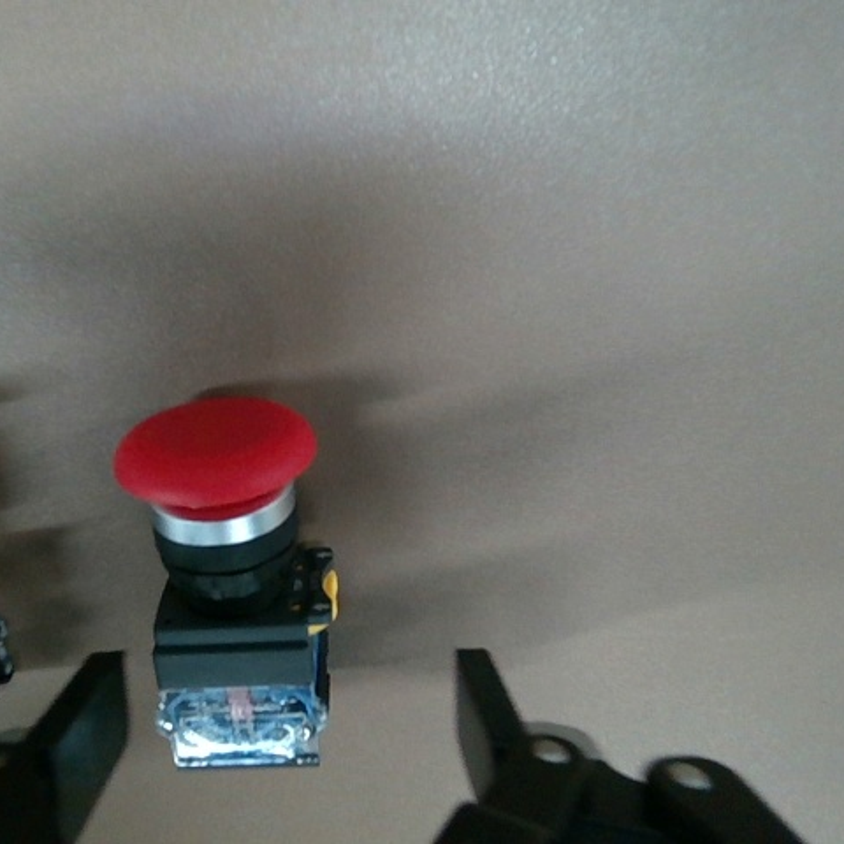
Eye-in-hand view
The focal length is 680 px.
Q1. Say someone nudges the red cap @ x=208, y=458 straight away from the middle of the picture. Would it slide left or right?
A1. left

Q2. With the camera turning leftward, would whatever is at the centre of the current view leave the shot earlier or later than the red cap @ x=208, y=458?
A2. earlier

